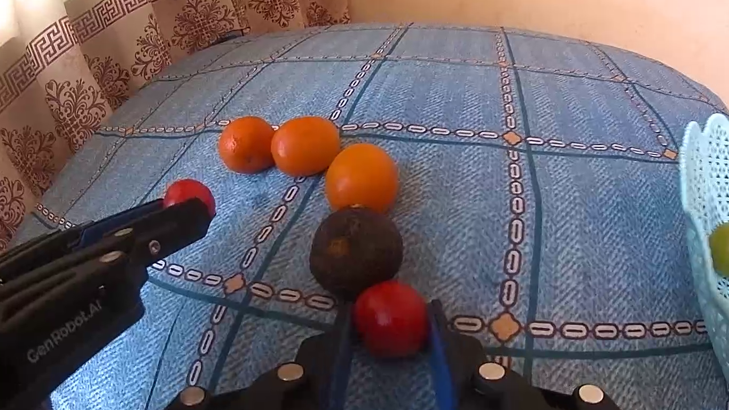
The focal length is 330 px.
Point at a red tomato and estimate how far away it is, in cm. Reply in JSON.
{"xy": [390, 313], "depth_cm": 11.0}
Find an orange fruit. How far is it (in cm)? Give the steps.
Pixel: (363, 173)
Opposite edges: (326, 175), (398, 179)
Apparent size = sqrt((398 - 326)^2 + (179 - 175)^2) = 72 px
Physical size: about 3.4 cm
Distance from the camera = focal length * physical size / apparent size = 330 * 3.4 / 72 = 15.6 cm
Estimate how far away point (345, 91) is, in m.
0.252
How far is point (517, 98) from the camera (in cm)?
22.5
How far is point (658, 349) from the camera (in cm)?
10.0
